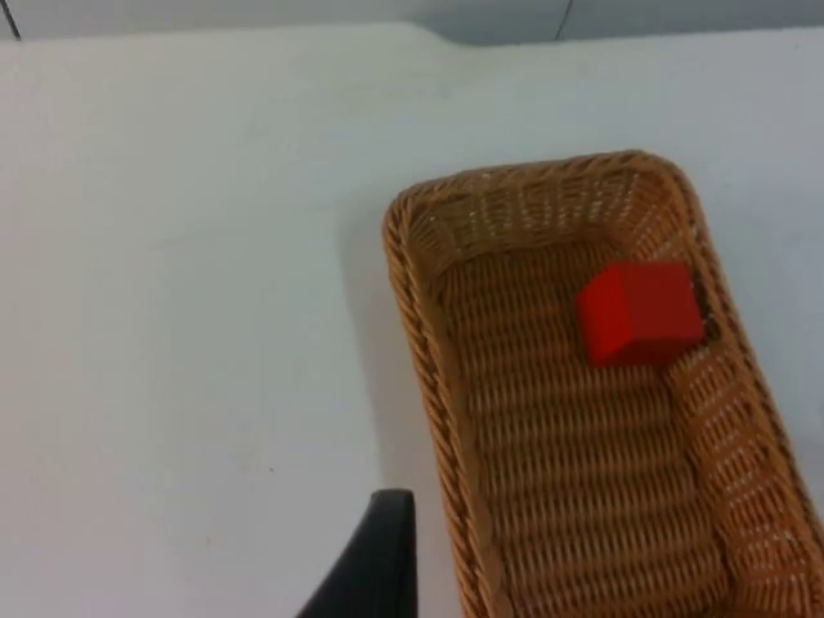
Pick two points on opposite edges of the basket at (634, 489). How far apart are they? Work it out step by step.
Real size ~ 19.0 cm
Opposite edges: (433, 439), (757, 369)
Size in pixels = sqrt((757 - 433)**2 + (439 - 369)**2) = 331 px
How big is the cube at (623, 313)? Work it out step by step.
Real size ~ 7.2 cm
Opposite edges: (578, 315), (699, 312)
Size in pixels = sqrt((699 - 578)**2 + (315 - 312)**2) = 121 px
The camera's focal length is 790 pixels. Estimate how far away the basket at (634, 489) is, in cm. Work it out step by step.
Distance from the camera = focal length * real size / size in pixels = 790 * 19.0 / 331 = 45.3 cm
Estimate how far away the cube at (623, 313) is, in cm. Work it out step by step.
Distance from the camera = focal length * real size / size in pixels = 790 * 7.2 / 121 = 47.0 cm
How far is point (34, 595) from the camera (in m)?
0.408
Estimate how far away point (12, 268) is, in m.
0.481
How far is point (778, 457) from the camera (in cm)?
42.9
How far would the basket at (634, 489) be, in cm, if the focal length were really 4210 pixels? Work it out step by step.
Distance from the camera = focal length * real size / size in pixels = 4210 * 19.0 / 331 = 241.7 cm
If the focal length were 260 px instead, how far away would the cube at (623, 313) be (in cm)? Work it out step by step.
Distance from the camera = focal length * real size / size in pixels = 260 * 7.2 / 121 = 15.5 cm
